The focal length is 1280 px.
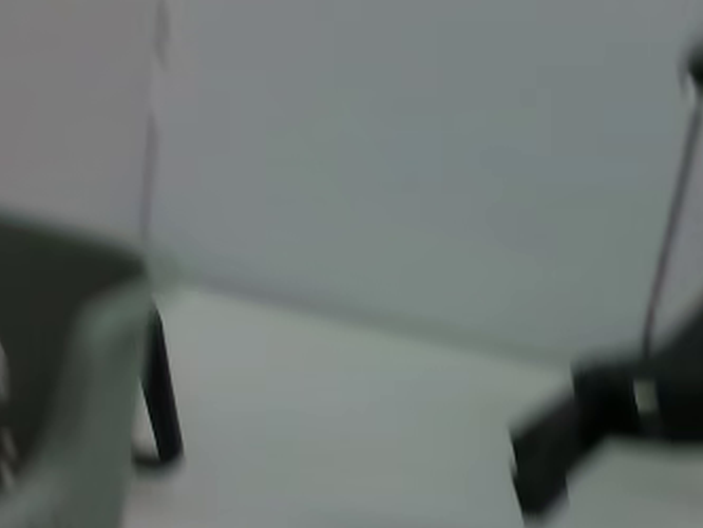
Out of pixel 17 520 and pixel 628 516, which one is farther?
pixel 628 516

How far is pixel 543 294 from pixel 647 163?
114mm

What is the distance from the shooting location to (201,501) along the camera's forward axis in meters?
0.623

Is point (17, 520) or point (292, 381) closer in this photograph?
point (17, 520)

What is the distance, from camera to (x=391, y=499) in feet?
2.131

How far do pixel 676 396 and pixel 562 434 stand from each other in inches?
1.54

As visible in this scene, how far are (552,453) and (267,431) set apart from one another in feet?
1.156

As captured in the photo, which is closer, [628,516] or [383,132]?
[628,516]

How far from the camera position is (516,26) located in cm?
86.2

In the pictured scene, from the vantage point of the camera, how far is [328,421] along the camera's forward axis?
73.6cm

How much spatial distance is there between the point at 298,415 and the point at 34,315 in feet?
1.200

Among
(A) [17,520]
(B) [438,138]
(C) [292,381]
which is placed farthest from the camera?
(B) [438,138]

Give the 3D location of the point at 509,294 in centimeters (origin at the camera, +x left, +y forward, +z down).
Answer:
(-11.1, 89.4, 2.1)

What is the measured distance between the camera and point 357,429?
73.1cm

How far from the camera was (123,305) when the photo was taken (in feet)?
1.035

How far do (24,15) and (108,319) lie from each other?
0.504 metres

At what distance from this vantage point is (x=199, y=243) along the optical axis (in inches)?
38.19

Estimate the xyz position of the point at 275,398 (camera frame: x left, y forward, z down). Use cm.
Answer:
(4.5, 76.1, 8.0)

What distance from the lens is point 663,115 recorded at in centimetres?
83.8

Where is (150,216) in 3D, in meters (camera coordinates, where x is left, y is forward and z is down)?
(0.152, 0.985, -0.036)

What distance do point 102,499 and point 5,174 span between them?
474 millimetres

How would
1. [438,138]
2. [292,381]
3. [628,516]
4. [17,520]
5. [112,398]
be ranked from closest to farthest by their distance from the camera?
[17,520]
[112,398]
[628,516]
[292,381]
[438,138]

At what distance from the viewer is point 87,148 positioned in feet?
2.871
